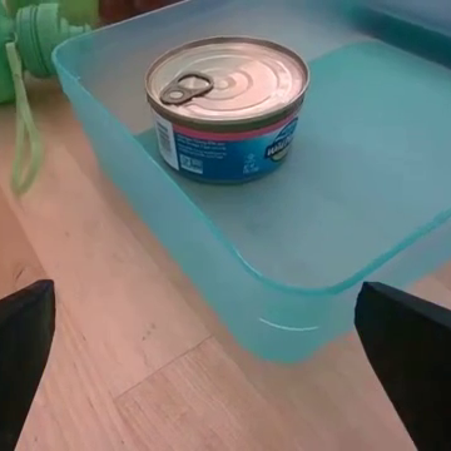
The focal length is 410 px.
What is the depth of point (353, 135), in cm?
24.1
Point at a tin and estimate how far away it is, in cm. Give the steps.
Position in the image: (227, 105)
Edges: (152, 109), (300, 109)
Span in pixels = 300 - 152 = 148 px
Real span ~ 7.4 cm
Depth = focal length * real span / span in pixels = 410 * 7.4 / 148 = 20.5 cm
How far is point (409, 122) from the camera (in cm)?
24.3
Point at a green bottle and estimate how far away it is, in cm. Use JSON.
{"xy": [6, 57], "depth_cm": 26.3}
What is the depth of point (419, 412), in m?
0.083
